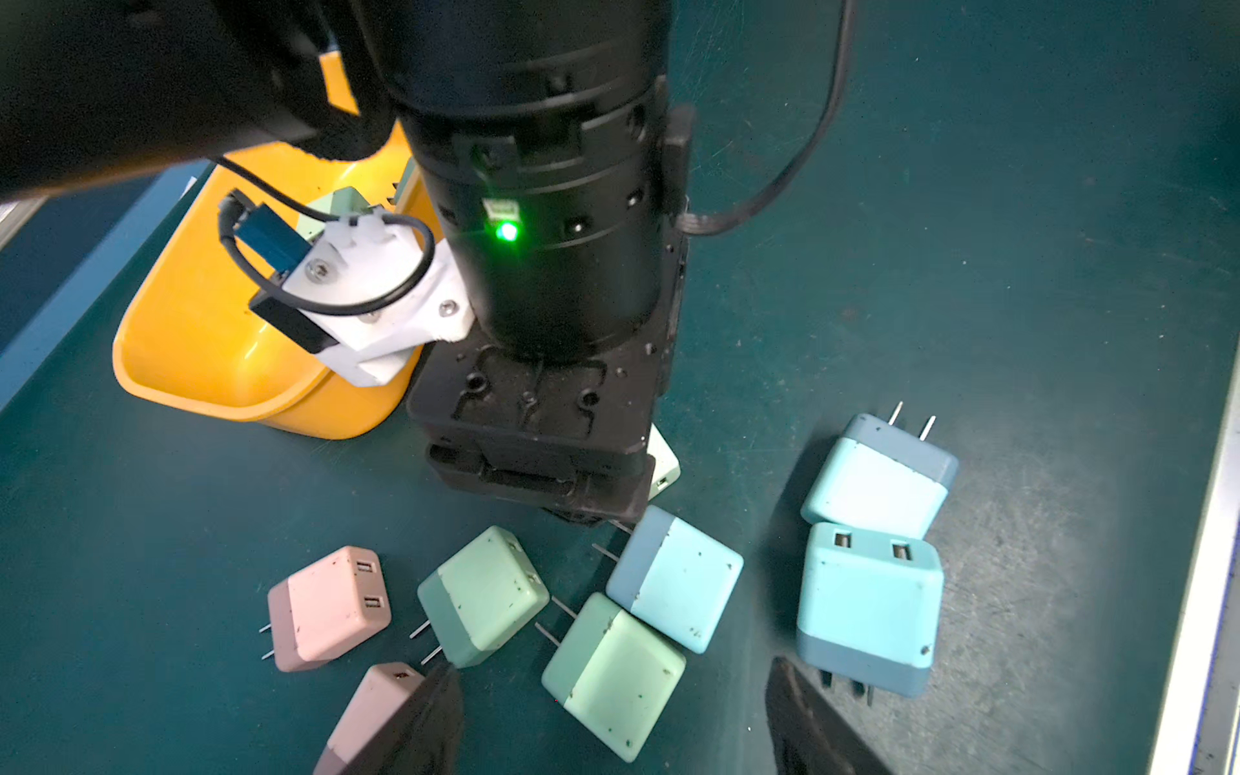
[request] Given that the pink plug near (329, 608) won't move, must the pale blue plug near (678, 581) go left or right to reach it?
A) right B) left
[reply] B
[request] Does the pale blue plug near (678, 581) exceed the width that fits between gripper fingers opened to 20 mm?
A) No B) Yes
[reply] B
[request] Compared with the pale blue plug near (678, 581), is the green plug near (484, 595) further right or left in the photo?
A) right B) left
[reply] B
